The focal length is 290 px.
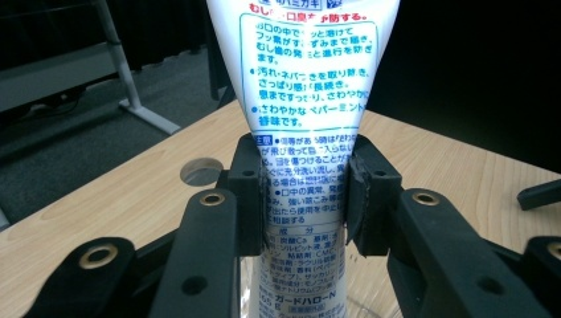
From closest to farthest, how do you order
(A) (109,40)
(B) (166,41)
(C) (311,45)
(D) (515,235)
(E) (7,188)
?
(C) (311,45) < (D) (515,235) < (E) (7,188) < (A) (109,40) < (B) (166,41)

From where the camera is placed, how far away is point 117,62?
1454 mm

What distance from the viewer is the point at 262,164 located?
90 mm

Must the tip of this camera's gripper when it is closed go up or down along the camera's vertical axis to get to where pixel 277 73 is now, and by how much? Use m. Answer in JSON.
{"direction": "up", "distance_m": 0.027}

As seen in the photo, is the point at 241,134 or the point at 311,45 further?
the point at 241,134

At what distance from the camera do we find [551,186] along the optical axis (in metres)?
0.273

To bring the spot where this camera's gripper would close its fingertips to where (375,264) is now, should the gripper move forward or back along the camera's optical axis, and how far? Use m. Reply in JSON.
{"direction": "forward", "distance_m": 0.132}

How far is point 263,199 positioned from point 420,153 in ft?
1.091

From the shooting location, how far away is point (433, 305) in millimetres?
57

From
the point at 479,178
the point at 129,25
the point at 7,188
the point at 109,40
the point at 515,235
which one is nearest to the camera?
the point at 515,235

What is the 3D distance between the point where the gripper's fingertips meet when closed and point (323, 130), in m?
0.025

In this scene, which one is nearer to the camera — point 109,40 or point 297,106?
point 297,106

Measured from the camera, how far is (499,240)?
10.48 inches

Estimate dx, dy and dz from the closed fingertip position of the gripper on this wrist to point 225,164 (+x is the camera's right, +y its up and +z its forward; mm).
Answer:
(-75, -5, 228)

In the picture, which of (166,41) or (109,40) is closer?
(109,40)

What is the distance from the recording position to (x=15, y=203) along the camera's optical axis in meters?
1.125

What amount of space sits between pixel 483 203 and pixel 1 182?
166.9cm

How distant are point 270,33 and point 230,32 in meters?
0.012

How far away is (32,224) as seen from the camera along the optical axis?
26.8 cm

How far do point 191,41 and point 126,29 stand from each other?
0.550 meters

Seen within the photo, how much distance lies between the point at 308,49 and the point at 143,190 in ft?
0.911

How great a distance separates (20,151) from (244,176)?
1781 mm

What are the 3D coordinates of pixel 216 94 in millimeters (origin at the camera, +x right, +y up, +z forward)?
(-390, 391, 1740)

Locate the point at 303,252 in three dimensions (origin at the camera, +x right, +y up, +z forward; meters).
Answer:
(0.008, -0.031, 0.096)

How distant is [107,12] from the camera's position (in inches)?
51.27

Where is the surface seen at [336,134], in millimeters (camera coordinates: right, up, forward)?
(17, 8, 90)

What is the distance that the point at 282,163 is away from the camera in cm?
9.0
